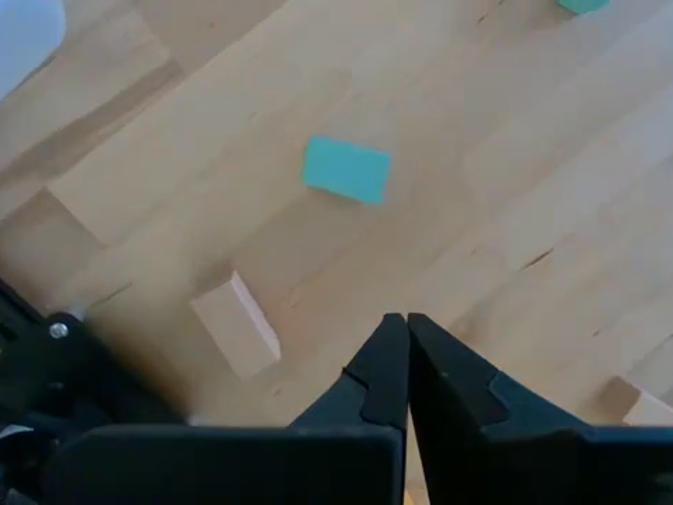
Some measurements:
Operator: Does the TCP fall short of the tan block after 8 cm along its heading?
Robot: Yes
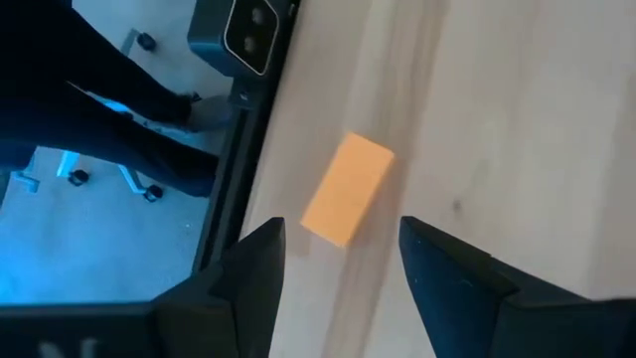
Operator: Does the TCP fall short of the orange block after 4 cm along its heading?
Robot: Yes
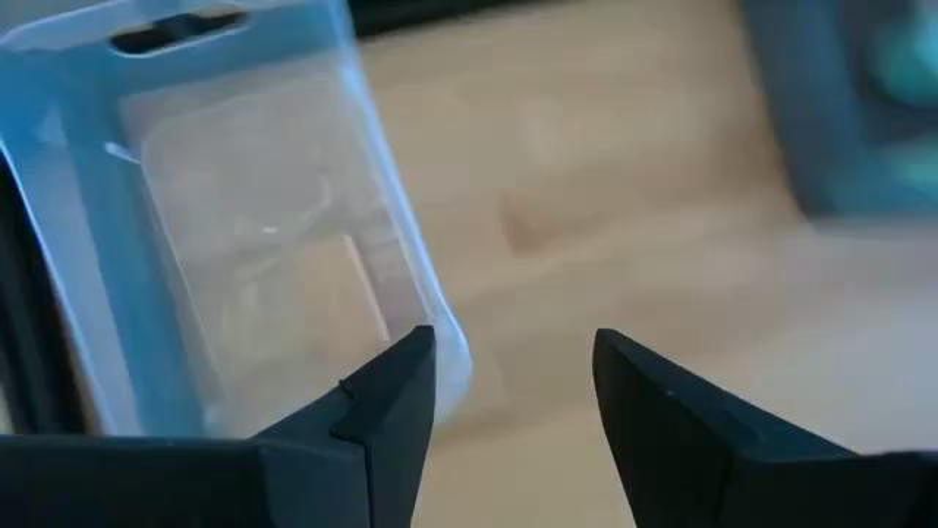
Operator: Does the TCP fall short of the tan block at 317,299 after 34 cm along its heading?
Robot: No
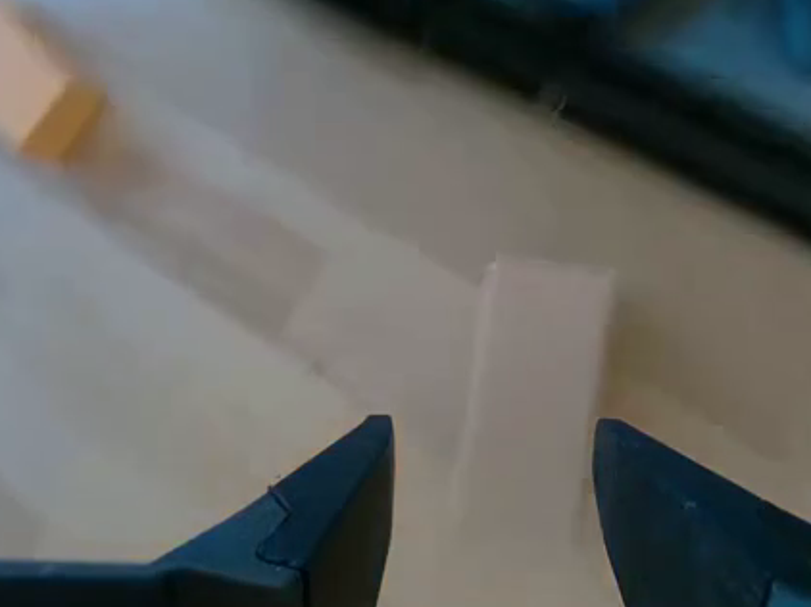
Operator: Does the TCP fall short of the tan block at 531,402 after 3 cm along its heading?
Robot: Yes
